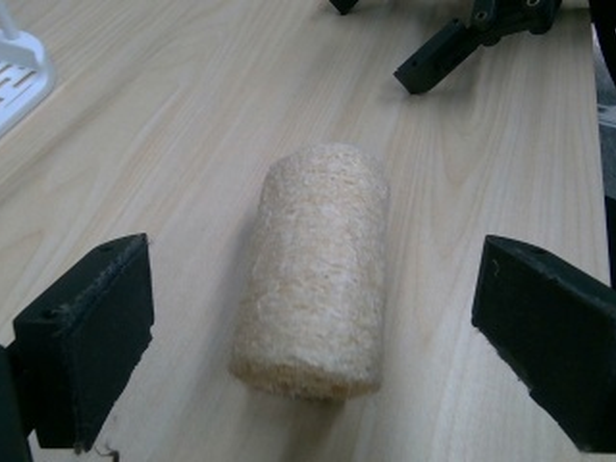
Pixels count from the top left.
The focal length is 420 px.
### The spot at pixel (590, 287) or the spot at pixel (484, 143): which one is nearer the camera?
The spot at pixel (590, 287).

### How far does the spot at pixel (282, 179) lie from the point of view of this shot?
14.5 cm.

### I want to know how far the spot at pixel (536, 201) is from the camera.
20.7 cm.

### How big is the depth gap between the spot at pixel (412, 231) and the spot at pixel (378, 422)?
4.6 cm.

